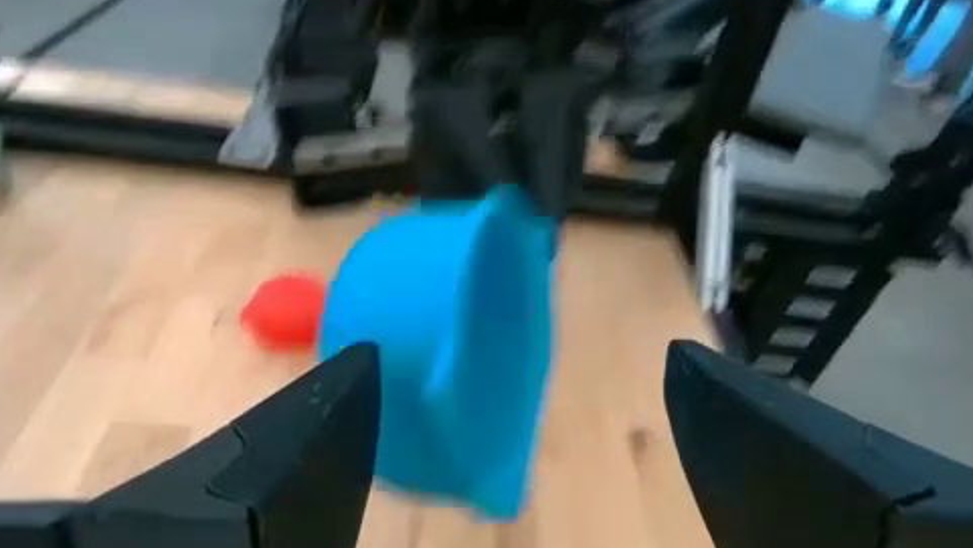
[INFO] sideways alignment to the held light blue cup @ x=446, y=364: 1.3 centimetres to the left
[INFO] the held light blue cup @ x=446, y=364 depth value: 12.2 centimetres
